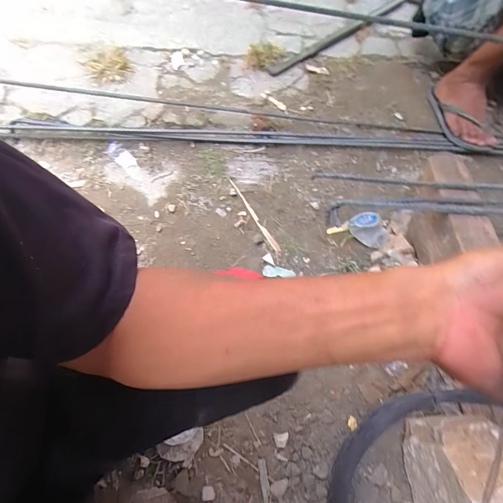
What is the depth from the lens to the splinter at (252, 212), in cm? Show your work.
Opposite edges: (228, 179), (280, 253)
Real size across the line of sight: about 21.3 cm
Size in pixels = sqrt((280 - 228)^2 + (253 - 179)^2) = 90 px
Focal length: about 320 px
Distance = focal length * real size / size in pixels = 320 * 21.3 / 90 = 75.7 cm
